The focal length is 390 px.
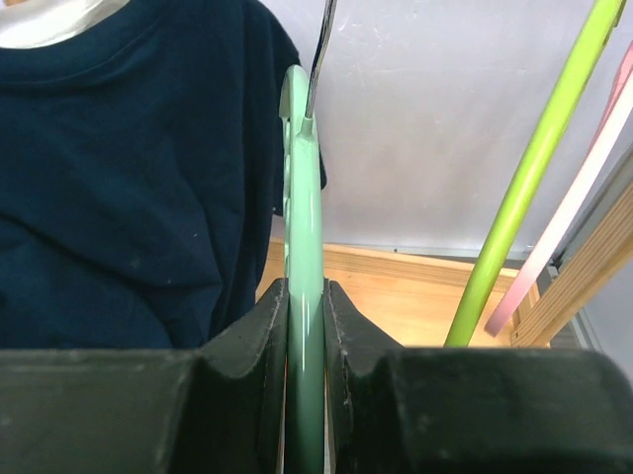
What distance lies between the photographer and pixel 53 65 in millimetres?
271

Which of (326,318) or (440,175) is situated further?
(440,175)

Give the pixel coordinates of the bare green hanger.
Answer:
(305, 197)

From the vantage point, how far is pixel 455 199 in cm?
65.6

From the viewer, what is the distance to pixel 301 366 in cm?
11.1

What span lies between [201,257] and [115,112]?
0.540ft

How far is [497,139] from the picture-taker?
1.852 feet

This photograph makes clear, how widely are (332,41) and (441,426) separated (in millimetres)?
530

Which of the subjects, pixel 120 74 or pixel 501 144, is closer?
pixel 120 74

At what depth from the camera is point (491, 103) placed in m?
0.525

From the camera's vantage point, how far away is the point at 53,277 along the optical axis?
1.014 feet

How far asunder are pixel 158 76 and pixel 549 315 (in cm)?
50.5

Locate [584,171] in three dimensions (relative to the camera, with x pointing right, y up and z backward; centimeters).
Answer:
(11.7, 3.0, -16.4)

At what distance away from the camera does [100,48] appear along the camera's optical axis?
0.292m

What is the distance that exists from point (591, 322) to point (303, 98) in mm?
701

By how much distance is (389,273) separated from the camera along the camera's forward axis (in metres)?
0.666

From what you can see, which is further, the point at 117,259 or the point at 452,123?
the point at 452,123

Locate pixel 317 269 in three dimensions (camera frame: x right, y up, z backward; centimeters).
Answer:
(0.2, -0.9, -12.9)
